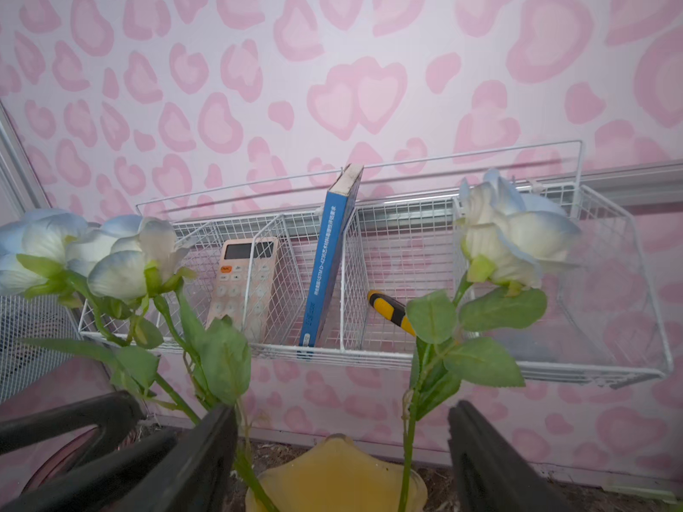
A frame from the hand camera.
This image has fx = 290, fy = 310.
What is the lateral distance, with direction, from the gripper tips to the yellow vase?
Left 0.004 m
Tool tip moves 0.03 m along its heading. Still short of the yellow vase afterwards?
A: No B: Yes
B: Yes
